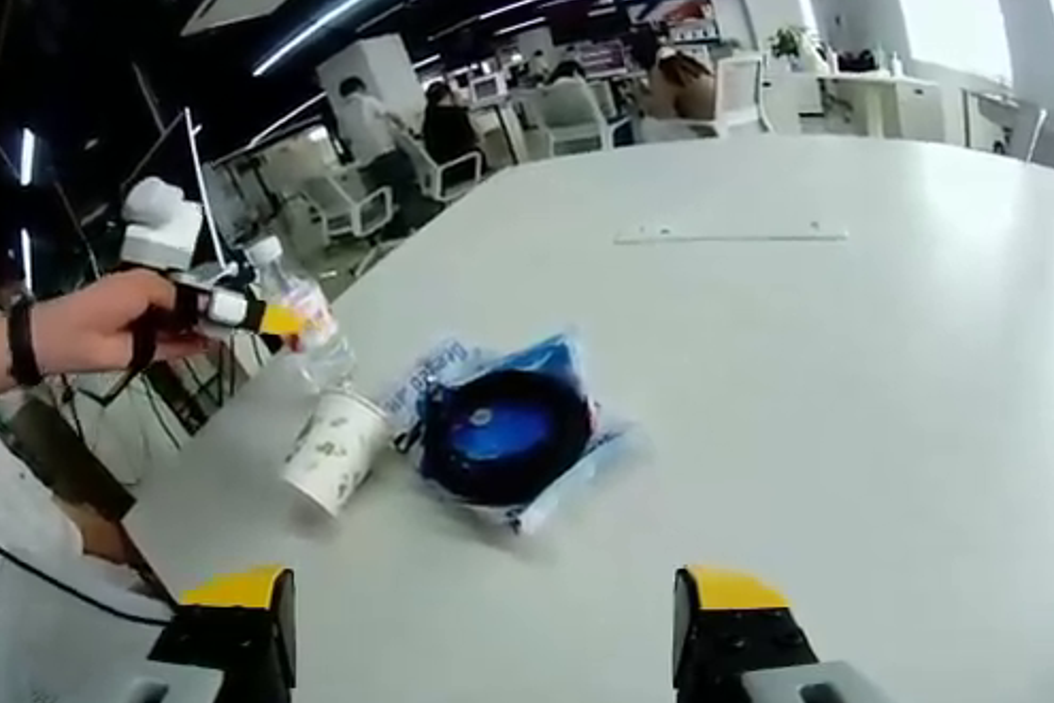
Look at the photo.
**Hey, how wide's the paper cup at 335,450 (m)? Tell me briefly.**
Approximately 0.057 metres.

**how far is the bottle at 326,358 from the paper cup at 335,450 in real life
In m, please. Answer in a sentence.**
My estimate is 0.153 metres.

